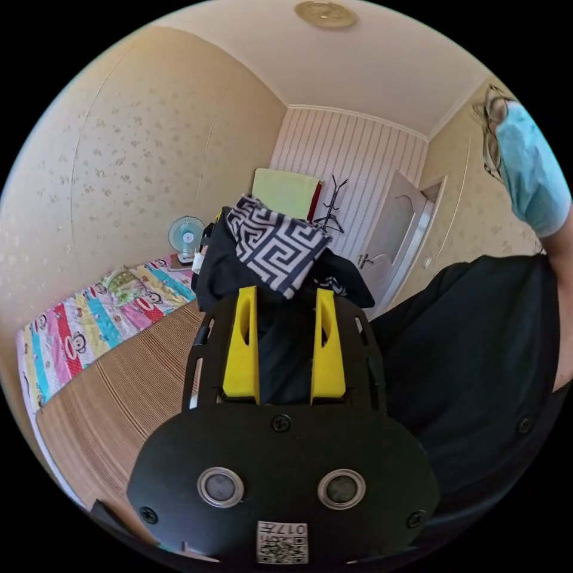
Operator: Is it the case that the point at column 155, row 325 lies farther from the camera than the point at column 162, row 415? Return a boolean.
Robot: true
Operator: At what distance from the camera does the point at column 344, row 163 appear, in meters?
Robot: 2.06
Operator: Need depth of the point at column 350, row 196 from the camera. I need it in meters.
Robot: 2.15
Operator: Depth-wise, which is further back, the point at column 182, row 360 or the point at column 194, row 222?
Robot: point at column 194, row 222
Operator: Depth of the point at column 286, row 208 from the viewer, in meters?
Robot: 2.30
